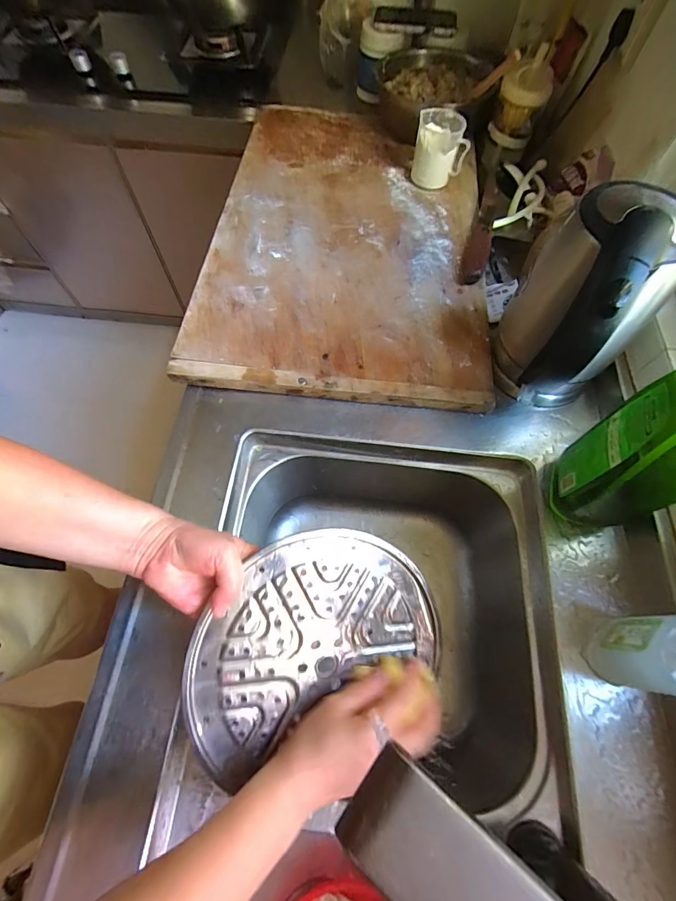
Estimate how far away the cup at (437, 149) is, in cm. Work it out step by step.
Edge pixels: (449, 107), (435, 191)
Real size ≈ 14.6 cm
Size in pixels = sqrt((449 - 435)^2 + (191 - 107)^2) = 85 px
Focal length ≈ 390 px
Depth = focal length * real size / size in pixels = 390 * 14.6 / 85 = 67.0 cm
